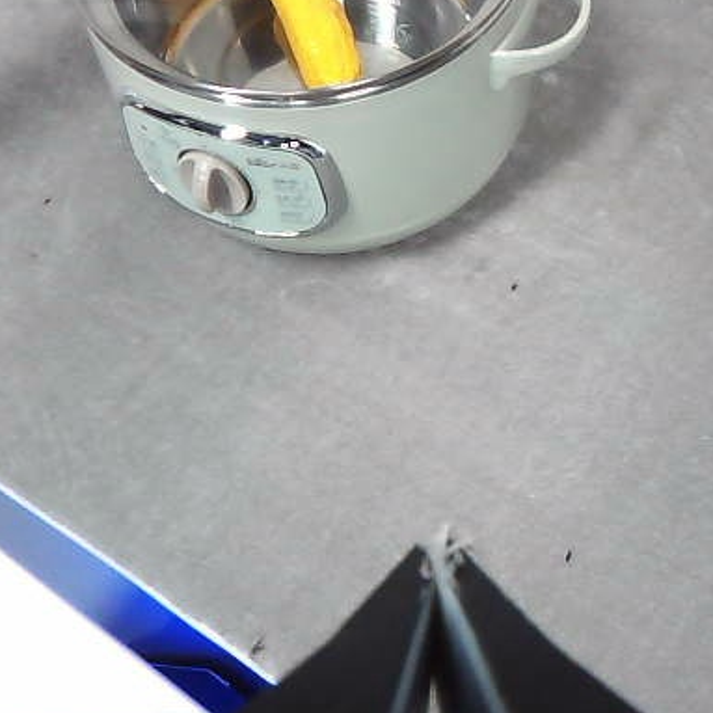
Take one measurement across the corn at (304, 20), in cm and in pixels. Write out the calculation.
True size ≈ 3.7 cm
Edges: (282, 29), (344, 7)
Size in pixels = √((344 - 282)² + (29 - 7)²) = 66 px
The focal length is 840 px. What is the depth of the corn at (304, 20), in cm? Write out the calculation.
Distance = focal length × true size / size in pixels = 840 × 3.7 / 66 = 47.1 cm
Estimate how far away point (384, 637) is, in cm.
9.7
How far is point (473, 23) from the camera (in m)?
0.407
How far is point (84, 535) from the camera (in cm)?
43.7
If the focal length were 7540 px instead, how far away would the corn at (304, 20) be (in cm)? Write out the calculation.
Distance = focal length × true size / size in pixels = 7540 × 3.7 / 66 = 422.7 cm
